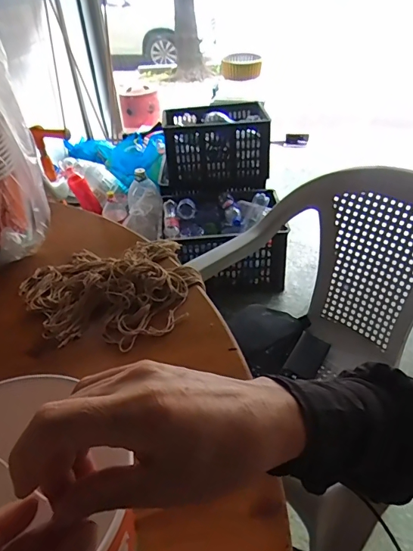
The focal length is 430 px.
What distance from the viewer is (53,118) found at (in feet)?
8.191

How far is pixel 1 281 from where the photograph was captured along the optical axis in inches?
25.06

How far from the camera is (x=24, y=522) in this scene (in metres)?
0.194

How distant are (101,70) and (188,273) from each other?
8.022 feet

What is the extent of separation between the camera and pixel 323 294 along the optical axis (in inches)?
39.83

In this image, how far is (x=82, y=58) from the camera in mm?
2508

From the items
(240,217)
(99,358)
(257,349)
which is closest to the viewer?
(99,358)

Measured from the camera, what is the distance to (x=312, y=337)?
3.313ft

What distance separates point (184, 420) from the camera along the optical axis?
7.23 inches

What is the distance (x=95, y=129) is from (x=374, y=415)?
9.062 ft

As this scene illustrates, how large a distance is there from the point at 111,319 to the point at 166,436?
385 millimetres

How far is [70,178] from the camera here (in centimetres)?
200.5

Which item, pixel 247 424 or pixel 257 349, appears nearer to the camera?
pixel 247 424

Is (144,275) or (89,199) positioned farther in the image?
(89,199)

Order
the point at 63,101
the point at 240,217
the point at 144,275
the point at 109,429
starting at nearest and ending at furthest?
the point at 109,429
the point at 144,275
the point at 240,217
the point at 63,101

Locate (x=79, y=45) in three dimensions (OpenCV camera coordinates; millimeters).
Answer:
(-740, -1333, 2474)

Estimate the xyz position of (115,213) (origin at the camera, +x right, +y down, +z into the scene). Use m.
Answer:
(-0.400, -0.271, 1.869)

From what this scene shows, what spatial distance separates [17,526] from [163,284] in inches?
15.93

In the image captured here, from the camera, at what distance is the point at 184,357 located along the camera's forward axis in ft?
1.708

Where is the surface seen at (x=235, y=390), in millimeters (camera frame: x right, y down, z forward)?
(15, 59, 218)

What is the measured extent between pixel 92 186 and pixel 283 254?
3.489 feet

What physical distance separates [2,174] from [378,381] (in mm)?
563

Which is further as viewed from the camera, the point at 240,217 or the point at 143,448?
the point at 240,217
